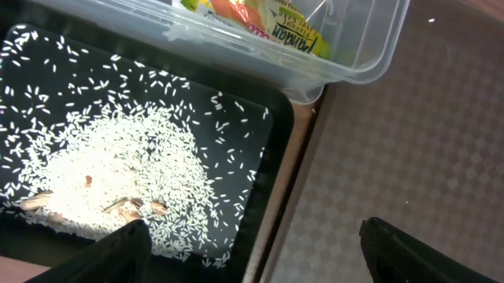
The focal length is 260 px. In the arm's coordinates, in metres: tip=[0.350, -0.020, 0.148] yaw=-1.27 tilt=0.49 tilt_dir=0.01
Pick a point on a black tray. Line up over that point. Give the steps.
Black tray: at (32, 244)
Going straight down, the gripper lands at: (228, 179)
Gap right in the picture ≈ -0.168 m
Gap up in the picture ≈ -0.054 m
Picture right, in the arm's axes = (cos(yaw), sin(yaw)) = (cos(-1.27), sin(-1.27)) = (0.296, -0.955)
Picture up, in the arm's axes = (-sin(yaw), cos(yaw)) = (0.955, 0.296)
Move = gap right · picture right + gap up · picture up = -0.168 · (0.296, -0.955) + (-0.054) · (0.955, 0.296) = (-0.101, 0.144) m
Goal = tip + move = (0.350, -0.020) + (-0.101, 0.144) = (0.249, 0.124) m
Distance to move = √((-0.101)² + 0.144²) = 0.176 m
Lined up to begin with (within 0.02 m)? 0.176 ≥ 0.02, so no
